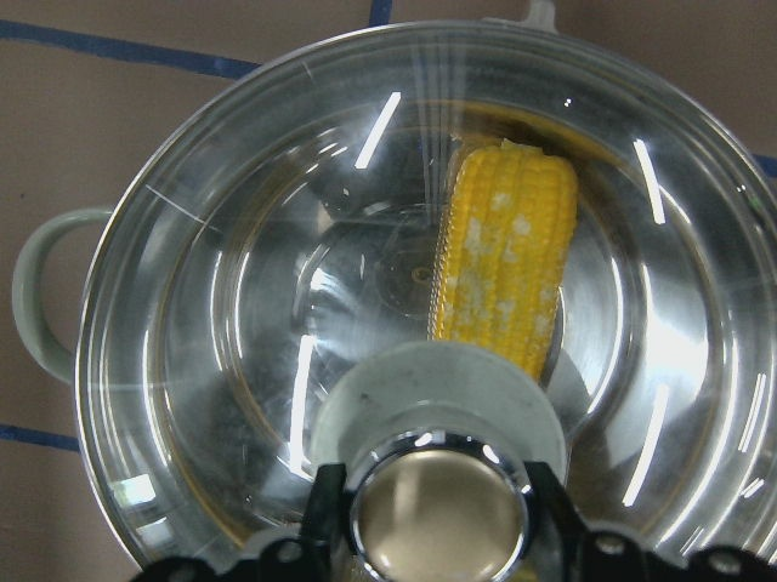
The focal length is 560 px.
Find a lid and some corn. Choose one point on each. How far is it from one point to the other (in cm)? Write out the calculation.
Lid: pixel (268, 257), depth ≈ 26.8 cm
Corn: pixel (508, 229), depth ≈ 21.5 cm
Gap across the image ≈ 10.4 cm
Depth gap = 26.8 - 21.5 = 5.3 cm
Distance = √(gap across the image² + depth gap²) = √(10.4² + 5.3²) = 11.7 cm
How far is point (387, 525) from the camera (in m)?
0.134
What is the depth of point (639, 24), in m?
0.284
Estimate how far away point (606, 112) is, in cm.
19.0
